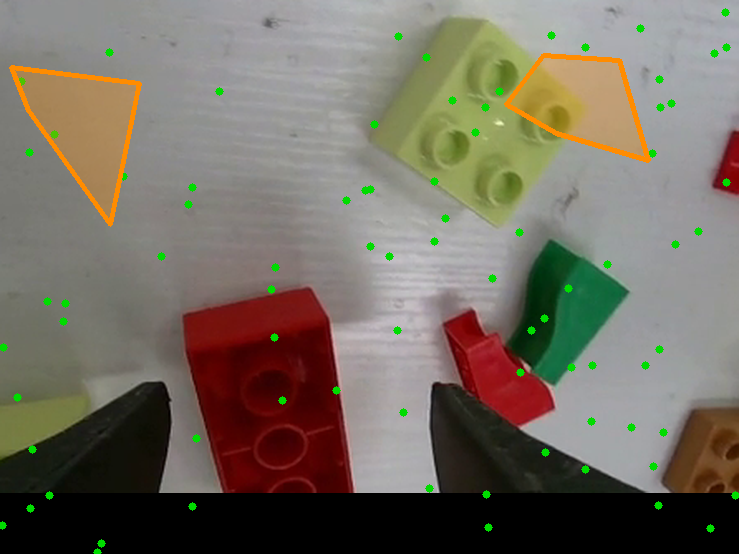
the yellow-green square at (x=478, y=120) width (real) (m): 0.036
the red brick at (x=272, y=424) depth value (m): 0.151
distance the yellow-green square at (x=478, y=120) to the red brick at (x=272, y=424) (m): 0.080
